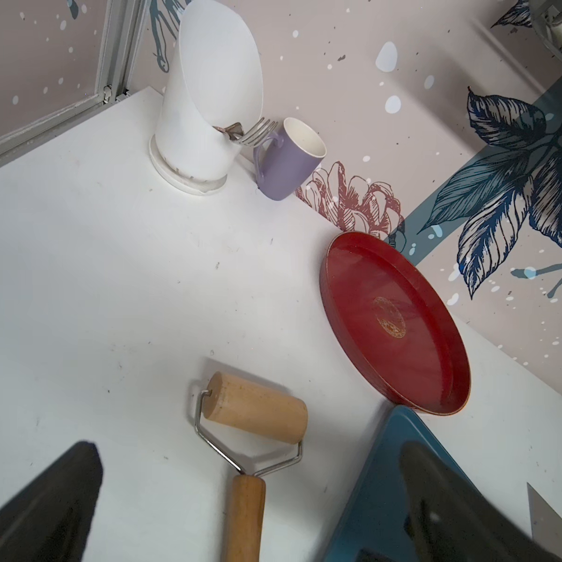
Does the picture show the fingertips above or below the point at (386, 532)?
Above

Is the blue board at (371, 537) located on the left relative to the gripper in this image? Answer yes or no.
No

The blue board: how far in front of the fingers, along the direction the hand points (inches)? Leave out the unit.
4.0

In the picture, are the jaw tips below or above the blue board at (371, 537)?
Above

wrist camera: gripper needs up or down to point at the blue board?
down

